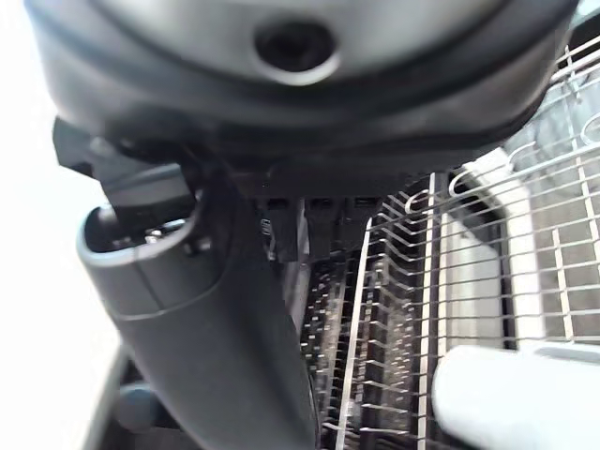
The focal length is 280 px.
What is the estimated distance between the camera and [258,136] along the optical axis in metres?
0.05

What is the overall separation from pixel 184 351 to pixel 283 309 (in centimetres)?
2.8

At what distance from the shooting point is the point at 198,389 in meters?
0.07

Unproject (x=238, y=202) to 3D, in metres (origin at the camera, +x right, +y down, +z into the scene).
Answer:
(-0.014, -0.007, 0.063)

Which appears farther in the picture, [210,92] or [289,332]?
[289,332]

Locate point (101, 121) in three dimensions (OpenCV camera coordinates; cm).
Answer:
(-3.3, -1.9, 4.7)

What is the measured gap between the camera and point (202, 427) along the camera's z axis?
0.07m

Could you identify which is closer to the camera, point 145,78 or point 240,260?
point 145,78

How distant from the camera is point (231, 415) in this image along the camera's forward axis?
0.07 m

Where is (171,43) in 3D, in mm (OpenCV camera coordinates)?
(-17, -26, 38)

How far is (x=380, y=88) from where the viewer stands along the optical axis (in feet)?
0.14

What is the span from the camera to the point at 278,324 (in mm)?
74

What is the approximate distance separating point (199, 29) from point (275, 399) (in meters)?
0.08

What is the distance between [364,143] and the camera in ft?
0.17

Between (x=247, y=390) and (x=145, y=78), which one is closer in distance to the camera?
(x=145, y=78)

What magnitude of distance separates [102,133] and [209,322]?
40mm

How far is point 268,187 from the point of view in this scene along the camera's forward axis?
0.226ft

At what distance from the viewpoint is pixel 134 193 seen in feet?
0.17

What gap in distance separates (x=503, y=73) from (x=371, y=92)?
2.1cm

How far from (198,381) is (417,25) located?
0.257 ft

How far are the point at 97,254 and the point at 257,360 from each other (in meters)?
0.04
